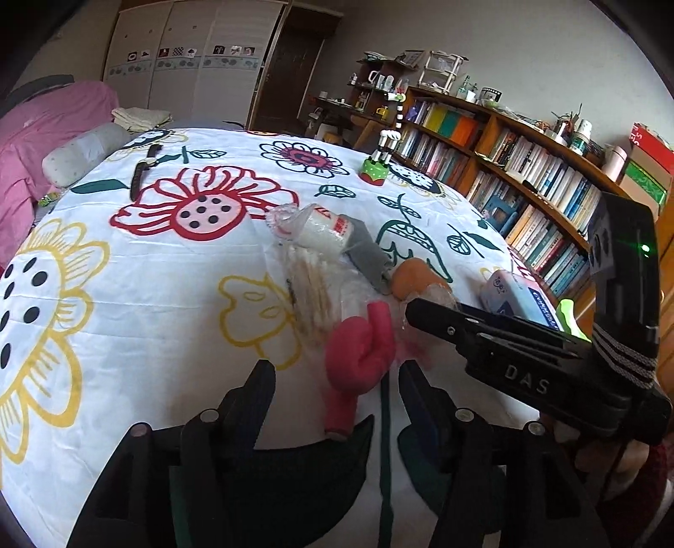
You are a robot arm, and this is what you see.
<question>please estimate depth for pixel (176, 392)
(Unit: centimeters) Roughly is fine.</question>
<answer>~11cm</answer>
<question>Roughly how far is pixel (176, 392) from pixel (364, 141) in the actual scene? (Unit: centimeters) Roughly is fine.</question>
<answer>~192cm</answer>
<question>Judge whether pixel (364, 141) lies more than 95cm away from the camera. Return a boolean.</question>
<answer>true</answer>
